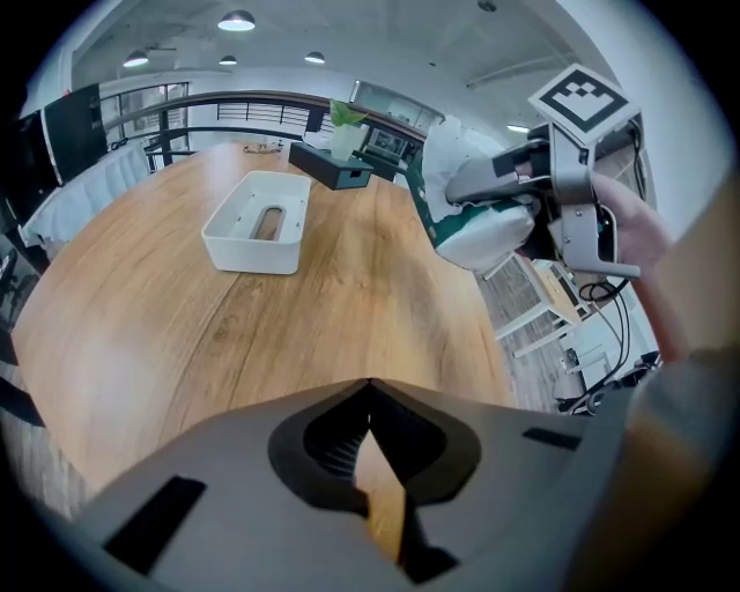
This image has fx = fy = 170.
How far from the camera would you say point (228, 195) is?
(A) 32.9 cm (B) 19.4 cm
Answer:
B
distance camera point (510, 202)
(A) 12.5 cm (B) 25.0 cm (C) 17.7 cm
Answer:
A
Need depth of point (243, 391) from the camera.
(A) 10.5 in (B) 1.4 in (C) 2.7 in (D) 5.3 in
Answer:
D
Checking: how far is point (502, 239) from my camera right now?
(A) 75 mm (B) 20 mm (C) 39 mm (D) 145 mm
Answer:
D
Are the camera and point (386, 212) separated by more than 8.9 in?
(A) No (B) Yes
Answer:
B
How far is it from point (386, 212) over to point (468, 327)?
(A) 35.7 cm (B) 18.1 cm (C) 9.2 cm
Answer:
A
